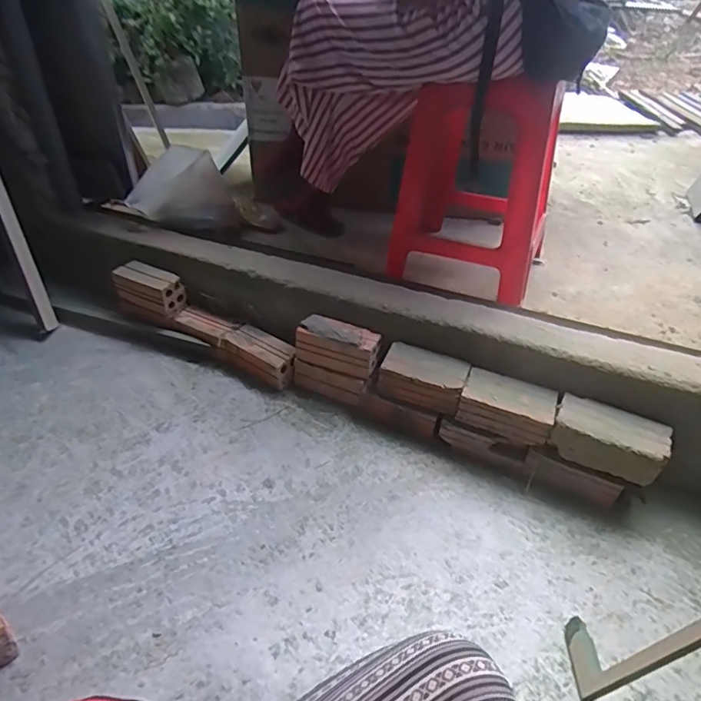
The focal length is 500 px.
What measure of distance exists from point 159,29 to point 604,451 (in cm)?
258.7

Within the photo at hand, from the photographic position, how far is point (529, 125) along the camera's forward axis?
0.978m

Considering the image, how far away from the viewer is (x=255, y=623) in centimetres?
75.4

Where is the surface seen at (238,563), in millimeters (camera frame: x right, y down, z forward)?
(-185, 352, 825)

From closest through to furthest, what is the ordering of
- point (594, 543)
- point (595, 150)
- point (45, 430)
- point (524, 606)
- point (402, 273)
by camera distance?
point (524, 606)
point (594, 543)
point (45, 430)
point (402, 273)
point (595, 150)

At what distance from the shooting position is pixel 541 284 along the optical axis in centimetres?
122.0

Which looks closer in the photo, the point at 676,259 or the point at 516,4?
the point at 516,4

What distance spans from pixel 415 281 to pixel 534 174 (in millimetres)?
347

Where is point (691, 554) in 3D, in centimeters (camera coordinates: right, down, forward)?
(58.4, 35.0, 85.6)

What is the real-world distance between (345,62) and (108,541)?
1.069 m

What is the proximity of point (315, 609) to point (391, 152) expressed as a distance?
1091 millimetres

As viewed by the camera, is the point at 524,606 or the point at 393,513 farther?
the point at 393,513

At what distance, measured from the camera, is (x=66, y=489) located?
93.1 centimetres

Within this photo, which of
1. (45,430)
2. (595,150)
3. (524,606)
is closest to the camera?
(524,606)

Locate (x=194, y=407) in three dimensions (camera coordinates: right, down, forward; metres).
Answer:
(-0.344, 0.126, 1.098)

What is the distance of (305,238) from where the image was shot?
138.7 cm

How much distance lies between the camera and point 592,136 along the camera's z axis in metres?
2.327

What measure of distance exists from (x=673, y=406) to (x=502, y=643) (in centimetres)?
50.6

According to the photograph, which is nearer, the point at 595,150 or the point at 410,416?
the point at 410,416

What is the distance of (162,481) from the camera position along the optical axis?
37.36 inches

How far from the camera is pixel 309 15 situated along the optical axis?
1.088 meters

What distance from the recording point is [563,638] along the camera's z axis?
74.9 centimetres

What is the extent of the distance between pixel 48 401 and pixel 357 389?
2.270ft
